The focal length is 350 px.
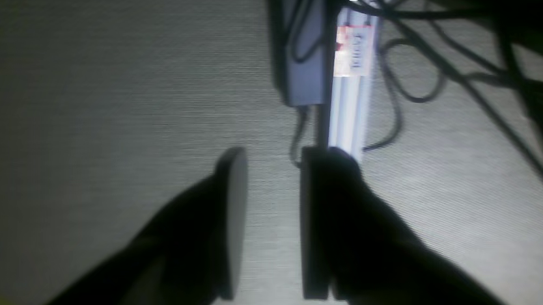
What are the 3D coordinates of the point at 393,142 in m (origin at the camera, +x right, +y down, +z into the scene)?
(0.247, -0.019, 0.710)

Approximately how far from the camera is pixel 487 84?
2.148ft

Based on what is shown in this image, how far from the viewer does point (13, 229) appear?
762 mm

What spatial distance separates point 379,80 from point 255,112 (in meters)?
0.229

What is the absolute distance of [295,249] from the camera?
0.849 meters

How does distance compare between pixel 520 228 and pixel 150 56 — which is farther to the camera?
pixel 520 228

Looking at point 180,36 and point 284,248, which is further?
point 284,248

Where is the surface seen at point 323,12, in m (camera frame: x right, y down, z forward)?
(0.071, -0.186, 0.492)

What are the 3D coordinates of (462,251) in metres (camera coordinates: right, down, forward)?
(0.508, 0.262, 0.898)

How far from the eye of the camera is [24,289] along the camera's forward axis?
0.868m

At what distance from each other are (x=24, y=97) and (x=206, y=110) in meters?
0.298

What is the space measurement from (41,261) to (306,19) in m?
0.796

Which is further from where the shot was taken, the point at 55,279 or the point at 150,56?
the point at 55,279

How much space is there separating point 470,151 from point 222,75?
0.528 metres

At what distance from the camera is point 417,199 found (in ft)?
2.606

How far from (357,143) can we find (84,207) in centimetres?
56.9

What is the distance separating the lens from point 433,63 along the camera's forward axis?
2.063 feet

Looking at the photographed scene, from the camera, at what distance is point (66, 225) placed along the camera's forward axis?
0.766 m

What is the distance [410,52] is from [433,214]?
16.01 inches

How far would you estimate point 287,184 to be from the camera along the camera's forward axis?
74.2cm

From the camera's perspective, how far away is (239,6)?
0.555 meters
